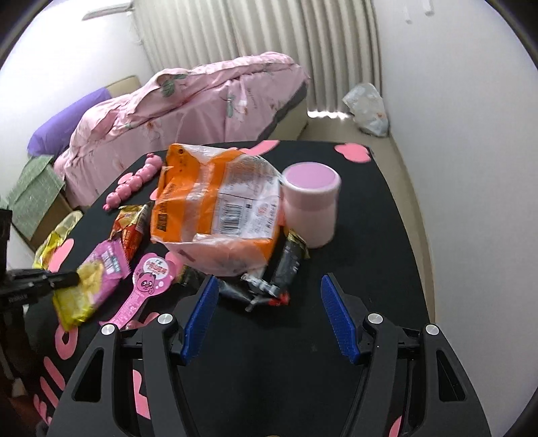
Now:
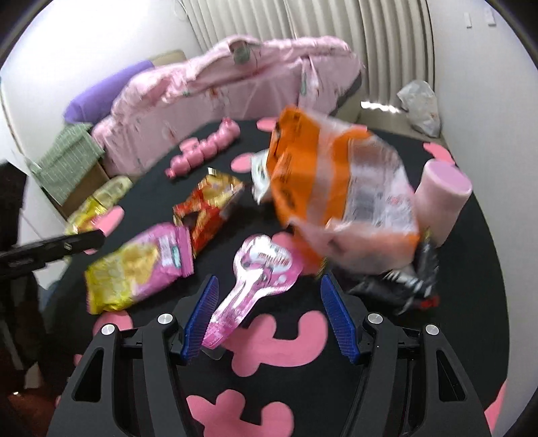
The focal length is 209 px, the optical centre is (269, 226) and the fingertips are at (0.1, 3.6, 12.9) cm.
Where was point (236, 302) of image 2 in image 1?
[132, 302]
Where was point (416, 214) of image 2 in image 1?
[278, 219]
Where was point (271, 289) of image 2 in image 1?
[153, 291]
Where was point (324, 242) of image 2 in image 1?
[178, 253]
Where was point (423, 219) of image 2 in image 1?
[289, 221]
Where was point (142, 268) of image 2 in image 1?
[94, 281]
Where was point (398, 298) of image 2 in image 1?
[248, 296]
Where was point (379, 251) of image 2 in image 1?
[221, 256]
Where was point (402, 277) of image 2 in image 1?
[251, 277]
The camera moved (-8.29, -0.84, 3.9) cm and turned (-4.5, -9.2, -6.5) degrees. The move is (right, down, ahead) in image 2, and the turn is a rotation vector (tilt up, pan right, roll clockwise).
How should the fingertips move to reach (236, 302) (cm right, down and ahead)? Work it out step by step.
Match in image 1: (132, 302)
Lens distortion: too large to triangulate
Depth by eye ≈ 13.3 cm
Right of the camera ≈ -2.2 cm
Down from the camera ≈ 5.1 cm
Offset = (right, down, depth) - fingertips = (-2.2, 5.1, 13.3) - (0.1, 3.6, 12.9) = (-2.3, 1.5, 0.4) cm
Between the fingers? maybe
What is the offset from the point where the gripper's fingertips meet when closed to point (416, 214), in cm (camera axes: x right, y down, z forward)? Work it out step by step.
Match in image 1: (278, 219)
Lens distortion: too large to triangulate
Depth by eye ≈ 15.2 cm
Right of the camera ≈ 13.1 cm
Down from the camera ≈ -1.0 cm
Offset = (right, down, depth) - fingertips = (13.1, -1.0, 15.2) - (0.1, 3.6, 12.9) = (13.0, -4.6, 2.3) cm
Between the fingers? no
